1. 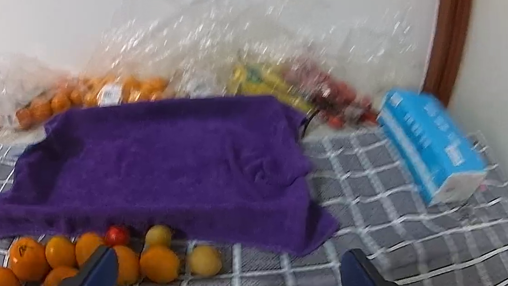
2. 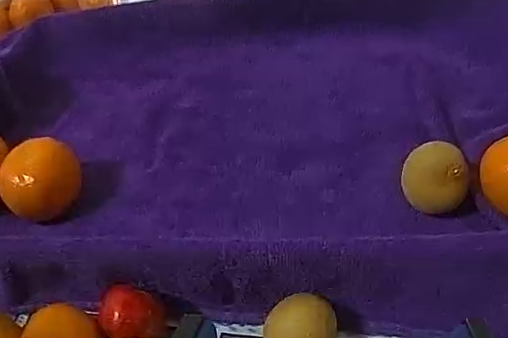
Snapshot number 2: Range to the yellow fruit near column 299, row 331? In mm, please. 173 millimeters.
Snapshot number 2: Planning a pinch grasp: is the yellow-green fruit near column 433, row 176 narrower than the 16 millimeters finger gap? No.
